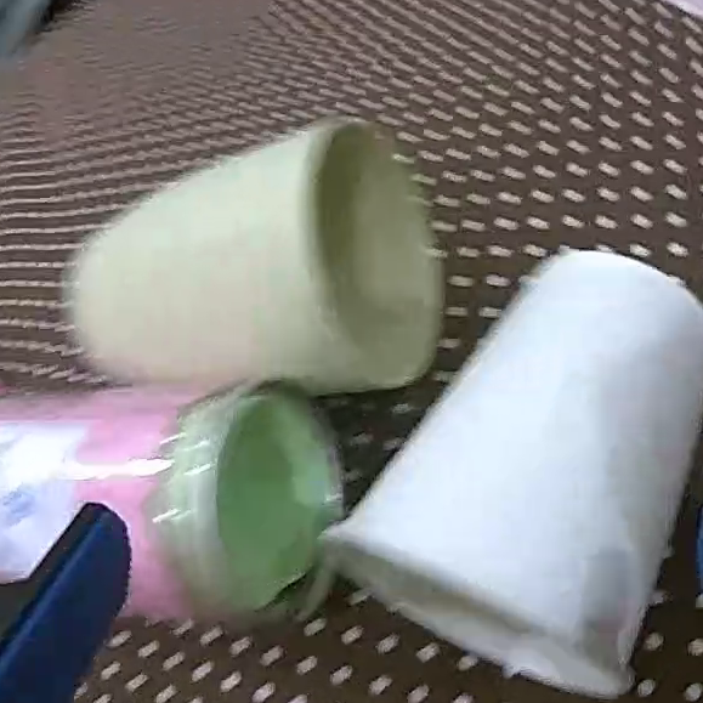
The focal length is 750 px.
Would you say the white cup @ [522, 517] is wider than 8.6 centimeters? (yes/no)
Answer:
No.
In this picture, how far from the camera is the white cup @ [522, 517]?
Answer:
Approximately 12.9 centimeters.
